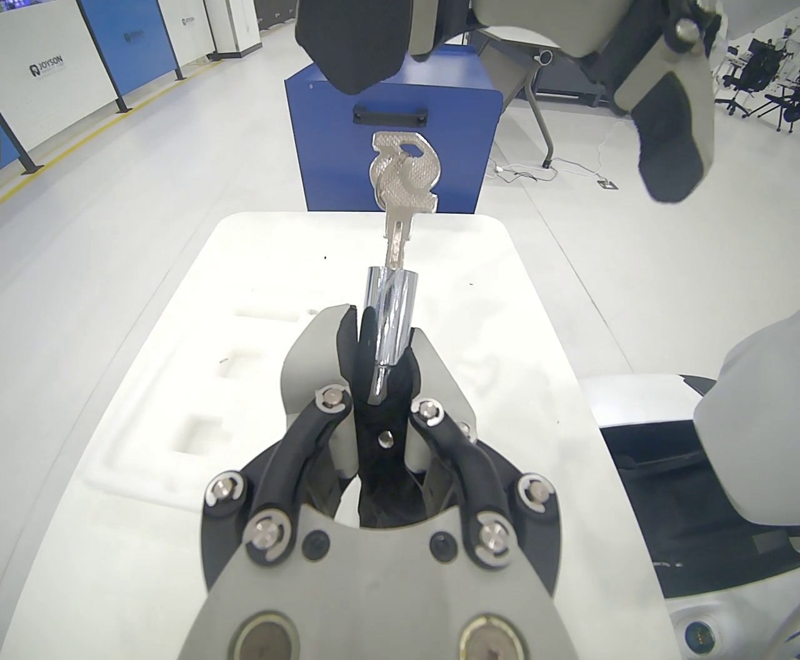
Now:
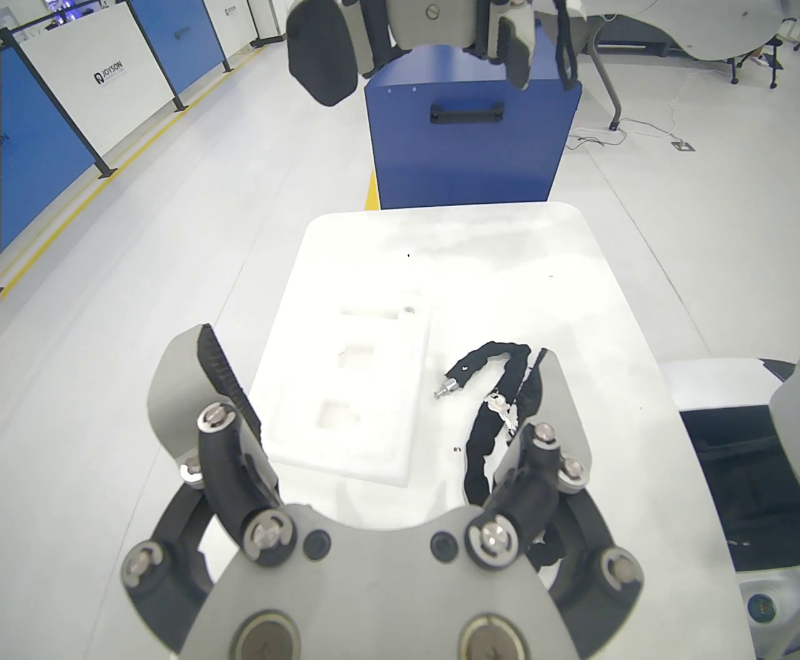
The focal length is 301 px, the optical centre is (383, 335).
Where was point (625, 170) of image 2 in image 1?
[556, 203]
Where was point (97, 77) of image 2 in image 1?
[32, 69]
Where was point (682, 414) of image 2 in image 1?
[603, 430]
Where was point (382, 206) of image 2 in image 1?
[307, 210]
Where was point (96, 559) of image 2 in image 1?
out of view
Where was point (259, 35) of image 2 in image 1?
[216, 49]
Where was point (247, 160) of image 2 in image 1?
[187, 166]
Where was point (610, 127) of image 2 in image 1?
[543, 165]
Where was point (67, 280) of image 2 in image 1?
out of view
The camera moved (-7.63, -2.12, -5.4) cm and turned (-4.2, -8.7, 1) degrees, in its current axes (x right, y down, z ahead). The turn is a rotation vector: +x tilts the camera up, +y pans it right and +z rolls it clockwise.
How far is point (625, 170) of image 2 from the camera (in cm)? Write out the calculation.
In image 1: (556, 203)
Lens distortion: too large to triangulate
Depth by eye ≈ 169.7 cm
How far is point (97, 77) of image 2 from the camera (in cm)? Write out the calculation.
In image 1: (32, 69)
Lens distortion: too large to triangulate
Depth by eye ≈ 231.1 cm
